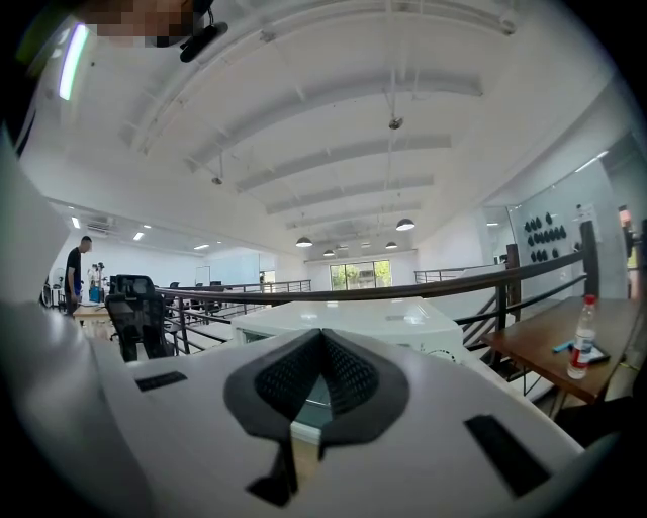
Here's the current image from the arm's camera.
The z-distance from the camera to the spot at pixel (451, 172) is 285 cm.
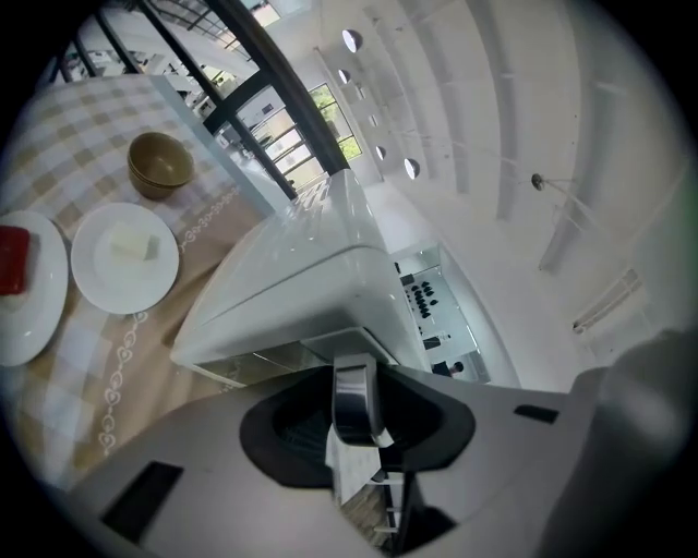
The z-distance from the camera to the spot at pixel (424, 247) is 382 cm.
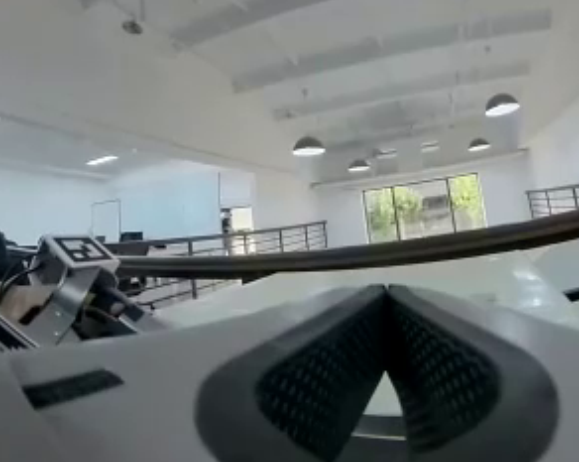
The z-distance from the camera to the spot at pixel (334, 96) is 526 cm.
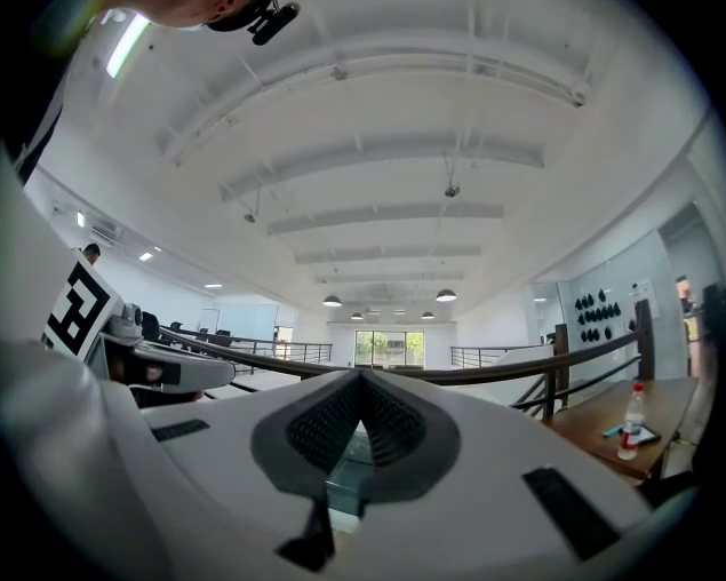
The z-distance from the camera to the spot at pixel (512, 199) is 244 cm.
